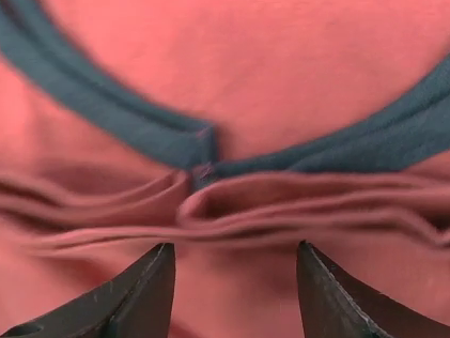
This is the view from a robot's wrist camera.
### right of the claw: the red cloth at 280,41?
yes

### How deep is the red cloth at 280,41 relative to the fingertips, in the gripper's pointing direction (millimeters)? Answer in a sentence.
Ignoring sideways offset, the red cloth at 280,41 is ahead of the fingertips along the gripper's pointing direction by 68 millimeters.

